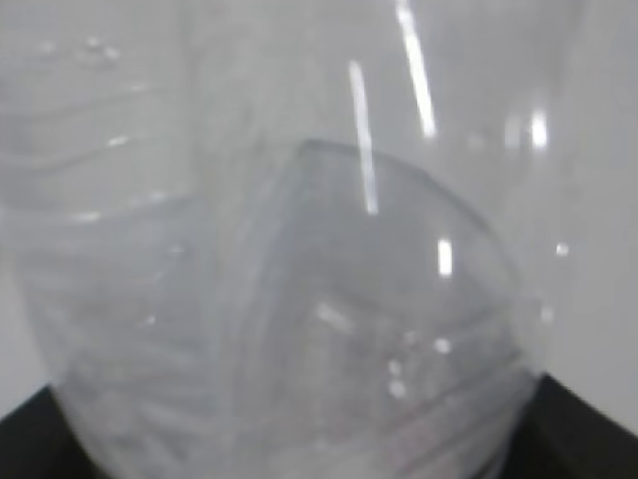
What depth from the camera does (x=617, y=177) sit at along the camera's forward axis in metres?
0.344

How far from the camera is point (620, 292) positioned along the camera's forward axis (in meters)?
0.343

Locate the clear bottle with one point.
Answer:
[274, 245]

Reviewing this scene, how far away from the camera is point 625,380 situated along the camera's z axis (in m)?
0.338

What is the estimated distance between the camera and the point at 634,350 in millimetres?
337

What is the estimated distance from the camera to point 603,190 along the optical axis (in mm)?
347

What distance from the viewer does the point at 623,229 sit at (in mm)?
343

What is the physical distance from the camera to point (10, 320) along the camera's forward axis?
471 mm
